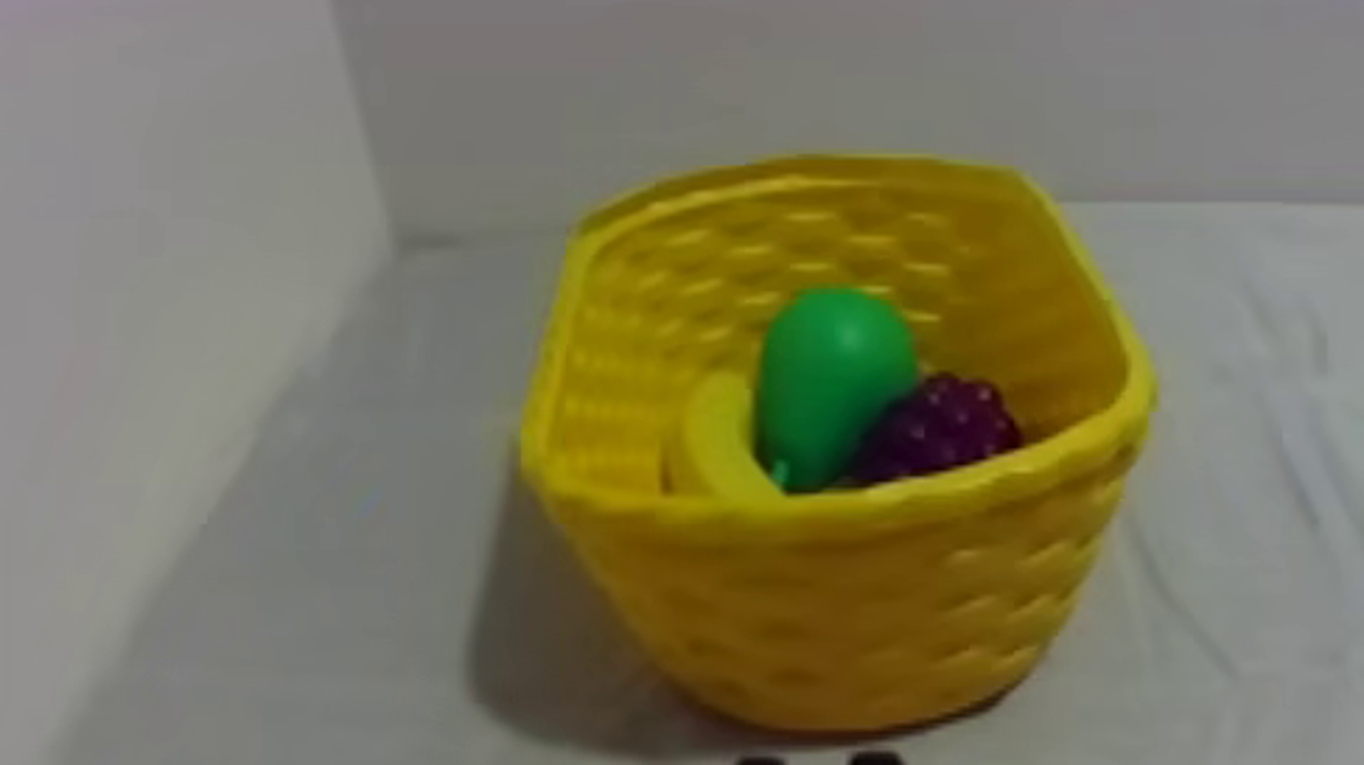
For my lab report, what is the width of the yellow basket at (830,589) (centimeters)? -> 17.0 centimeters.
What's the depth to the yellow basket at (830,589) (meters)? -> 0.275 meters.
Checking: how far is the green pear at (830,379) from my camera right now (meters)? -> 0.405 meters.
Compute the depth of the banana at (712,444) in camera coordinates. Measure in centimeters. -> 39.9 centimeters.
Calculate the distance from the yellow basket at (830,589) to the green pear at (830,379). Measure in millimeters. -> 148 millimeters.
